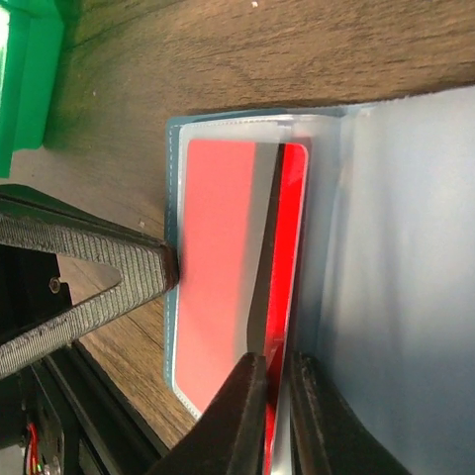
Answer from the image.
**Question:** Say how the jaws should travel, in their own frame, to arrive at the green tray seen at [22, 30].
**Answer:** Left by 14.5 cm; up by 8.6 cm; forward by 17.2 cm.

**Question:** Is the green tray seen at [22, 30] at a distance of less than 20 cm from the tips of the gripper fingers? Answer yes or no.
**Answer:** No.

